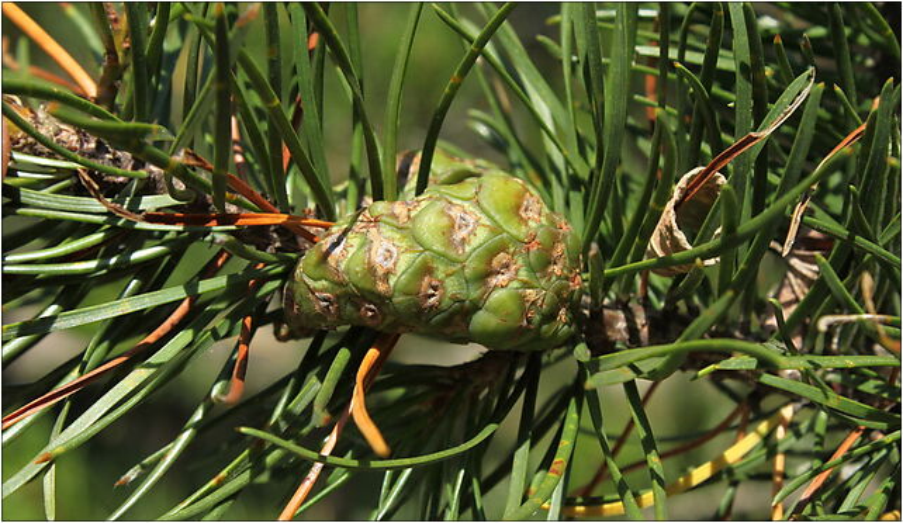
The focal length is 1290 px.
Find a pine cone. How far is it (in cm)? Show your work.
Pixel: (446, 267)
Edges: (294, 276), (578, 259)
Span in pixels = sqrt((578 - 294)^2 + (276 - 259)^2) = 285 px
True span ≈ 4.0 cm
Distance from the camera = focal length * true span / span in pixels = 1290 * 4.0 / 285 = 18.1 cm
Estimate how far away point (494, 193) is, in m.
0.184
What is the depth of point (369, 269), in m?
0.178
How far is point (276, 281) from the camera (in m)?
0.198
